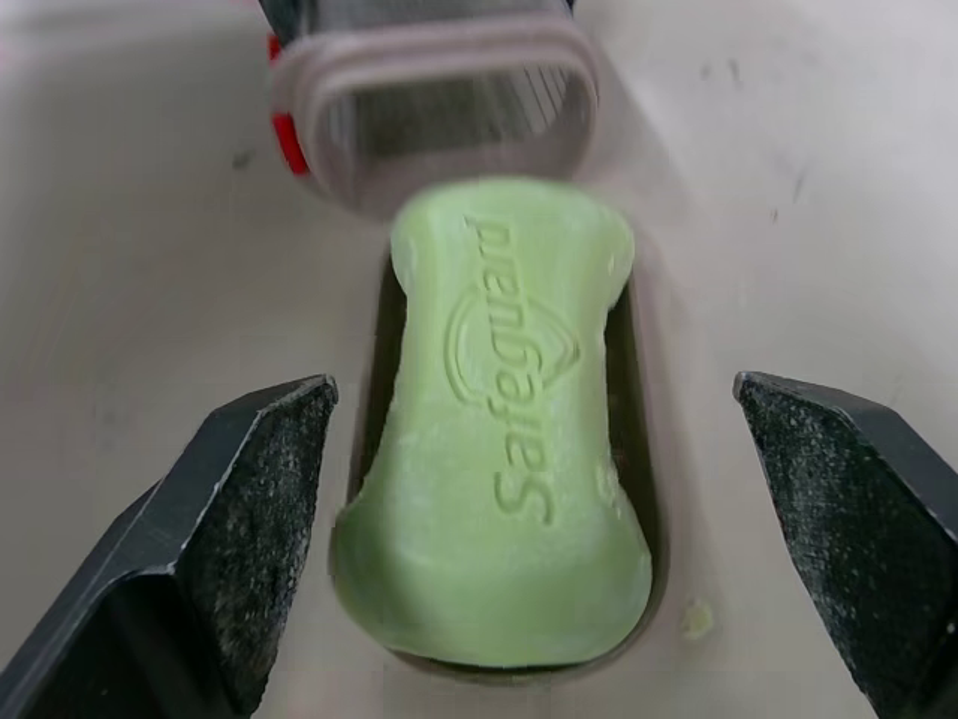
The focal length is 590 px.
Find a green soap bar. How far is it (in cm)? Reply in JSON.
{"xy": [490, 547], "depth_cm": 8.0}
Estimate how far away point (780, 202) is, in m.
0.154
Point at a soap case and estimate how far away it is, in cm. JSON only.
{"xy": [416, 108], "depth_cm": 16.4}
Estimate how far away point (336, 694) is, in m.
0.087
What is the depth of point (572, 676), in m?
0.093
